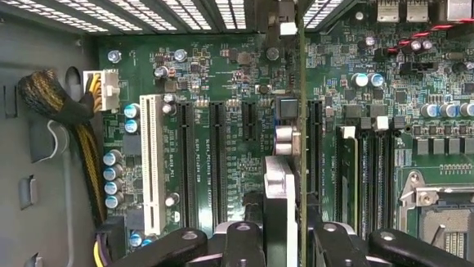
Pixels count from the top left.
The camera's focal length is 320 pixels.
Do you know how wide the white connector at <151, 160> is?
Probably around 0.013 m.
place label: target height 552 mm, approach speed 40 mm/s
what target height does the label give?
the label gives a target height of 552 mm.
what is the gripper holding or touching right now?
it seems to be holding an upright, thin board or card near the middle, though it's hard to be sure.
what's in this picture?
it's a close view of a green circuit board inside a metal case, with slots, small components, a bundle of black and yellow wires, and a black gripper at the bottom.
